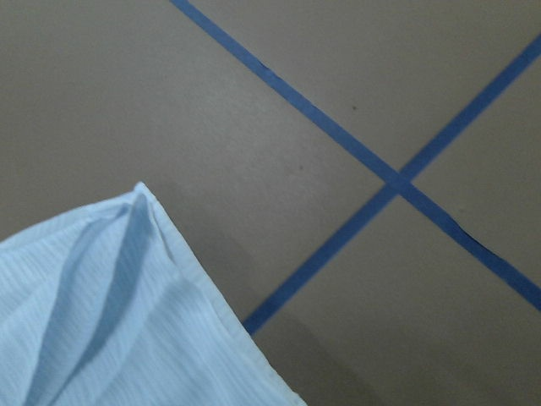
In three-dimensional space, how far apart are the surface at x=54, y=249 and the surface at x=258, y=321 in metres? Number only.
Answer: 0.154
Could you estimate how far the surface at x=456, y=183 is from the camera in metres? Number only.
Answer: 0.236
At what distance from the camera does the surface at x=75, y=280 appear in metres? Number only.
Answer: 0.261
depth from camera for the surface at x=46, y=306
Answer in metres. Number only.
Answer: 0.260
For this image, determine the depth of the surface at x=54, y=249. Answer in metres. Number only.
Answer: 0.273
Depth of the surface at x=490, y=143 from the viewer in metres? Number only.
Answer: 0.239
